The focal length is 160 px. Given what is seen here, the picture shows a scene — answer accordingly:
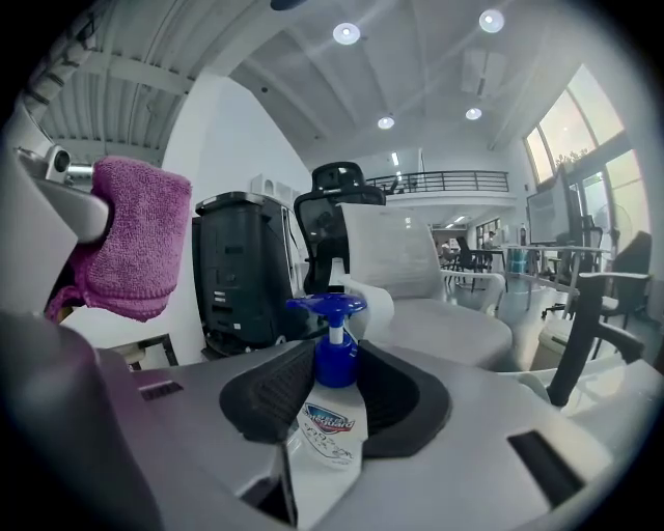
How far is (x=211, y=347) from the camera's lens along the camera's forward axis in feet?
2.856

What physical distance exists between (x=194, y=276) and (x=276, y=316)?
633mm

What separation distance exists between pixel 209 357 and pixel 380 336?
115.5 centimetres

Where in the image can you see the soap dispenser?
(330,426)

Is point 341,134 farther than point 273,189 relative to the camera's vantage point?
Yes

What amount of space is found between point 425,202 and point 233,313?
5.720 metres

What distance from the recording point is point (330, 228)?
826 mm

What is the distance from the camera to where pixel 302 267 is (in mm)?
1351

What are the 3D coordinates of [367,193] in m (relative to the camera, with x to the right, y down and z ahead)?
(0.174, -0.359, 0.737)

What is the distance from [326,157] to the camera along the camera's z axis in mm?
5245

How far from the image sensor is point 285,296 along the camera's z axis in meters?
1.041

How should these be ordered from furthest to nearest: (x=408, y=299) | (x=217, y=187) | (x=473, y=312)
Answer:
(x=217, y=187) > (x=408, y=299) > (x=473, y=312)

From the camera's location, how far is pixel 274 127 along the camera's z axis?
2.332 m

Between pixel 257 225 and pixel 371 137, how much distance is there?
584.0 centimetres

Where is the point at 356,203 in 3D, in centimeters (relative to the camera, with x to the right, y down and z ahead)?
(10.5, -27.6, 67.5)

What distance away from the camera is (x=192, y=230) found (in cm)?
82.9

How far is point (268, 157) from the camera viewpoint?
2.303m

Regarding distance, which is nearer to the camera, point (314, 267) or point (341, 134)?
point (314, 267)

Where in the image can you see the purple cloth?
(130, 240)
